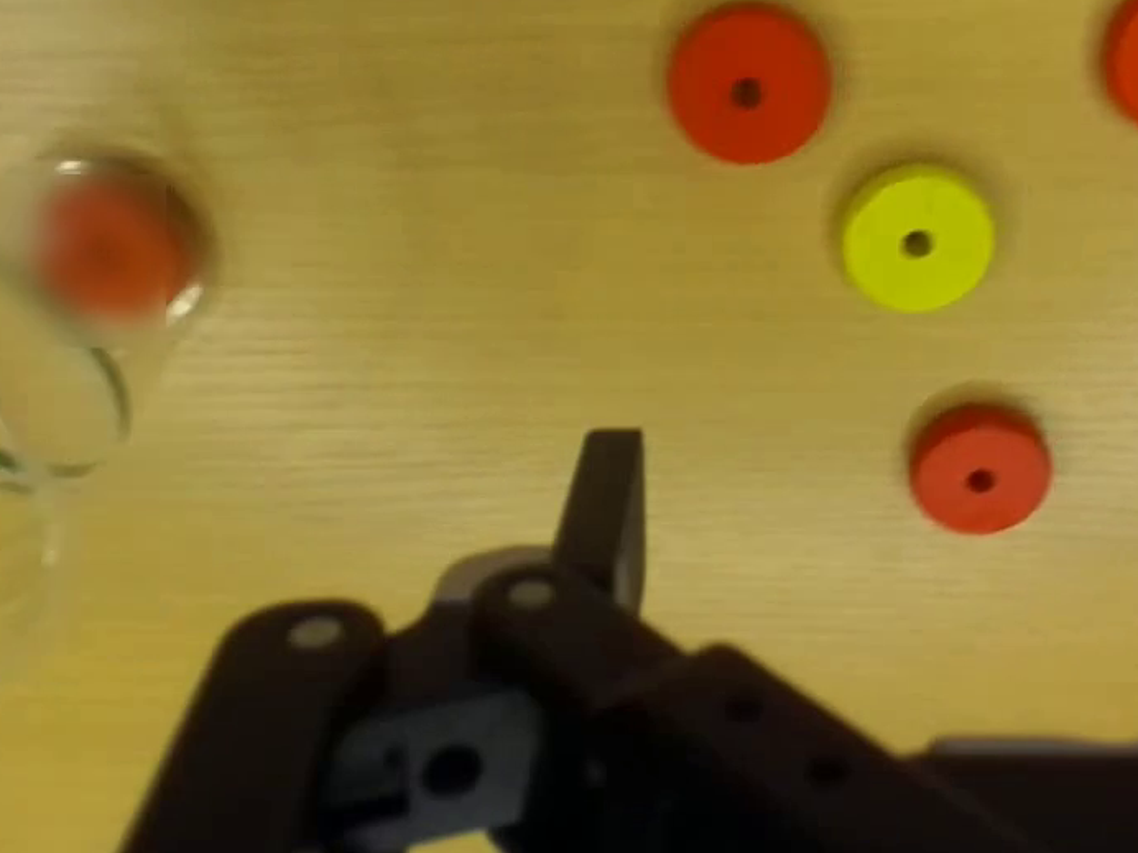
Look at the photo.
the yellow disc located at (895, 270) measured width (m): 0.036
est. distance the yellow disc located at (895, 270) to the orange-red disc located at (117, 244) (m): 0.185
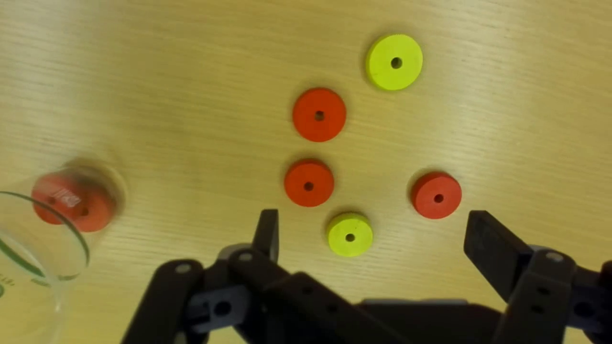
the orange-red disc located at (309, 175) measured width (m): 0.037
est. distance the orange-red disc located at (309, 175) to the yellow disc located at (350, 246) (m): 0.070
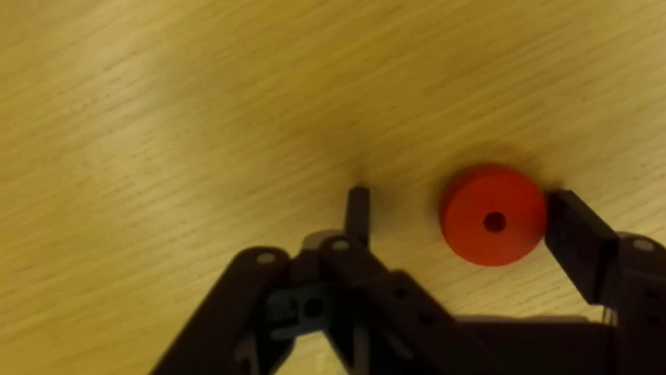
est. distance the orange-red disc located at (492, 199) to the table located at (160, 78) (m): 0.116
